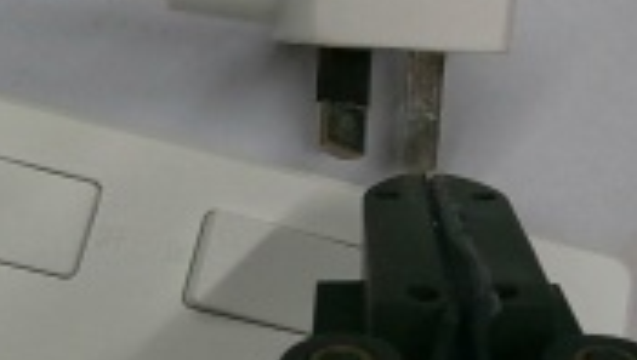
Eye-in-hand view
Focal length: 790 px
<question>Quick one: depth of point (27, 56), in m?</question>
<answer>0.142 meters</answer>
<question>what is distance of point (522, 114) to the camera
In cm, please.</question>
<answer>14.7 centimeters</answer>
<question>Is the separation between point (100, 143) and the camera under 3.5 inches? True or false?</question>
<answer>False</answer>
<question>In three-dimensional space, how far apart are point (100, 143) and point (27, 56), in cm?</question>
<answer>3.8 centimeters</answer>
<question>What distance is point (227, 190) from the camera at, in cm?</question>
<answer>11.2 centimeters</answer>
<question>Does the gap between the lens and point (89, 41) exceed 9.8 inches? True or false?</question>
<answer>False</answer>
